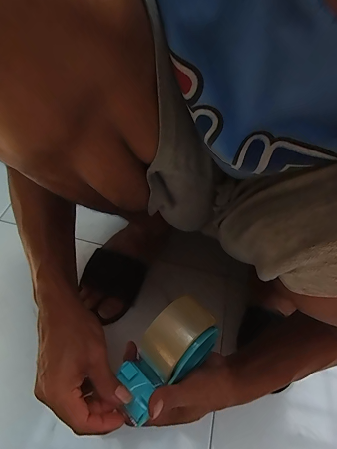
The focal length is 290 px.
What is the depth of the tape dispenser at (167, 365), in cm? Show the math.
Edges: (212, 316), (124, 409)
True size ≈ 16.2 cm
Size in the image = √((212 - 124)² + (409 - 316)²) = 128 px
Distance from the camera = focal length · true size / size in the image = 290 · 16.2 / 128 = 36.7 cm
